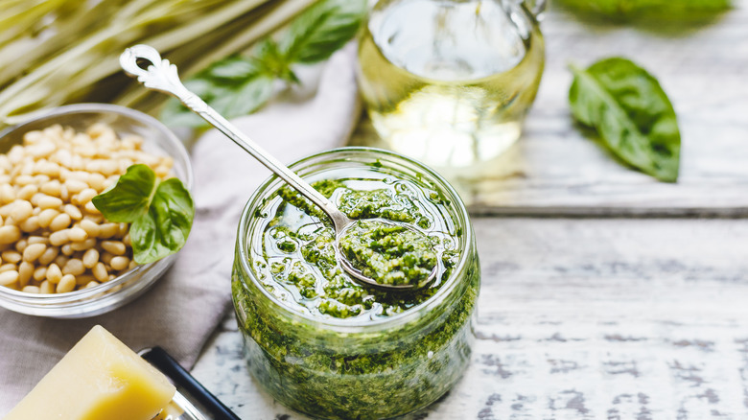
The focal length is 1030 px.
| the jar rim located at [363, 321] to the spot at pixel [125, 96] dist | 18.3cm |
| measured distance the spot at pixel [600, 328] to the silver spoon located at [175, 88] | 18.3cm |
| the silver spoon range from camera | 36.8cm |
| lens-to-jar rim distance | 33.0cm |
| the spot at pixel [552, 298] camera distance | 40.5cm |
